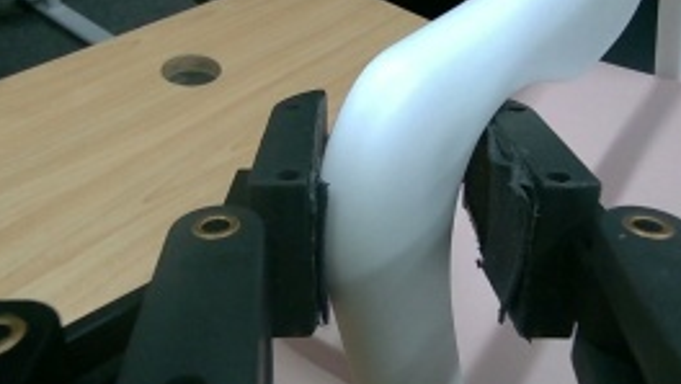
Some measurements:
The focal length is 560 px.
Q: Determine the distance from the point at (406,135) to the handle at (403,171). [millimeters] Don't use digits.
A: six millimetres
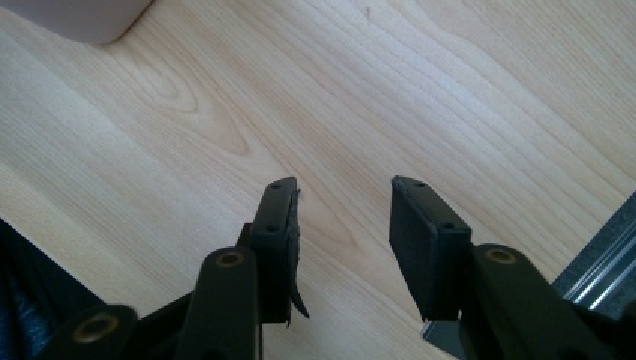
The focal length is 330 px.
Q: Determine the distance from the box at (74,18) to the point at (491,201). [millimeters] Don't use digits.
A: two hundred twenty-nine millimetres
